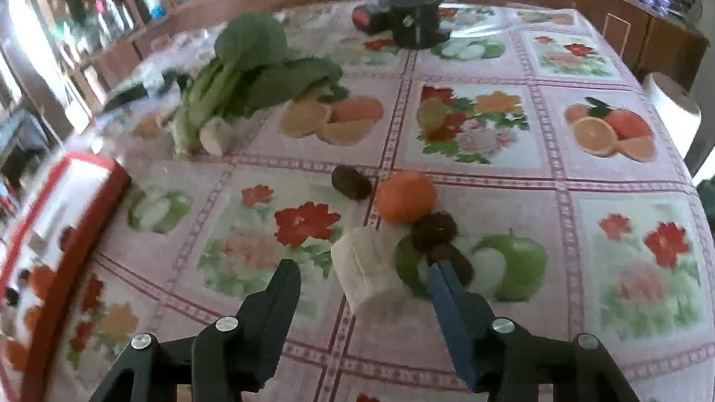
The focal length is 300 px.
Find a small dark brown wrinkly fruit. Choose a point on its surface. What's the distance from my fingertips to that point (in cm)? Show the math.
Where the fingertips would meet: pixel (363, 271), depth ≈ 12.9 cm
Small dark brown wrinkly fruit: pixel (345, 178), depth ≈ 18.3 cm
Forward = object depth - fingertip depth = 18.3 - 12.9 = 5.4 cm
Right of the fingertips ≈ -1.0 cm
Down from the fingertips ≈ -4.2 cm
Total distance = √(forward² + right² + down²) = √(5.4² + (-1.0)² + (-4.2)²) = 6.9 cm
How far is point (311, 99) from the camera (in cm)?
26.6
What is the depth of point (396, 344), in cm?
13.1
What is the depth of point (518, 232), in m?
0.156
